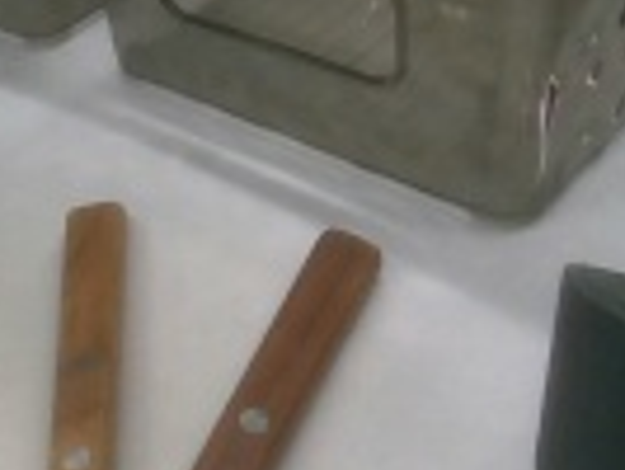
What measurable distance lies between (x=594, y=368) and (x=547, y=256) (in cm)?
16.3

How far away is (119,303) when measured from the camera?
24.2 cm

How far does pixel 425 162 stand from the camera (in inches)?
10.54

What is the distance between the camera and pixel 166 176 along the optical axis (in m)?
0.292

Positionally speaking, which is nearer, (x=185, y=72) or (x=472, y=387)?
(x=472, y=387)

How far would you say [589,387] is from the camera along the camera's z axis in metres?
0.098

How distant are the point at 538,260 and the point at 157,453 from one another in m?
0.103

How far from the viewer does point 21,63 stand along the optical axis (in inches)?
13.63

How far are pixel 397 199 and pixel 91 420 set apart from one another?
106 millimetres

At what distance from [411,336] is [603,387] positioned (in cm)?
14.5

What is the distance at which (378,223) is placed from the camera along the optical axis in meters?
0.270

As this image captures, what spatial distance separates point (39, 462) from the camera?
21.7 cm

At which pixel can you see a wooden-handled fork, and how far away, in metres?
(82, 331), 0.231 metres

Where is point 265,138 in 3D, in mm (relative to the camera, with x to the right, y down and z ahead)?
(-15, -28, 301)

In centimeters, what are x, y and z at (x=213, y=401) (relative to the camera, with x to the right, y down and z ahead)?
(-2.3, 3.7, 22.8)

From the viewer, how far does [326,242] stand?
25.0cm

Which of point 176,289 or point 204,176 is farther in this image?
point 204,176
